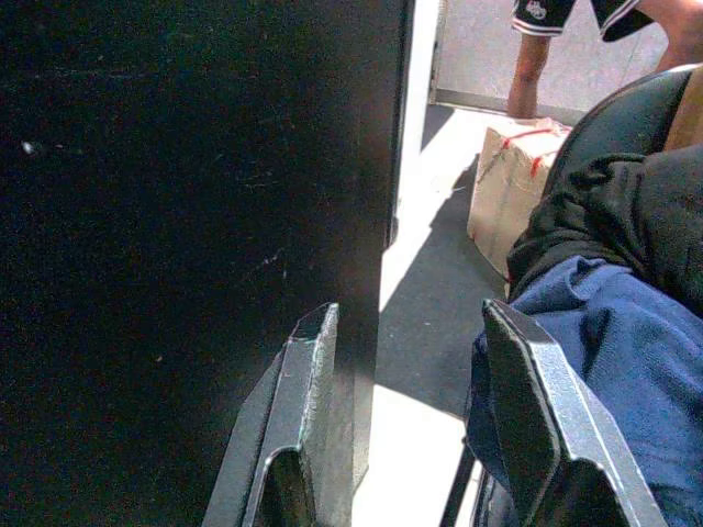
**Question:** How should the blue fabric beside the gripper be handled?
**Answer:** Gently, without snagging or pulling it.

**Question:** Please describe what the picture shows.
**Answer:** The picture shows a gripper's two jaws between a large black surface and some blue and black fabric, with a box on the floor and a person's bare legs in the background.

**Question:** What is the distance between the camera and the spot at pixel (615, 440)?
**Answer:** 0.067 m

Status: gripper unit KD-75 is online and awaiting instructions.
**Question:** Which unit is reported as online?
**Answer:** The unit reported as online is KD-75.

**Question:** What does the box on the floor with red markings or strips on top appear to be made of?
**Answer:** The box appears to be made of cardboard.

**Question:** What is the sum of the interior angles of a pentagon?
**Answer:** The interior angles of a pentagon sum to 540 degrees.

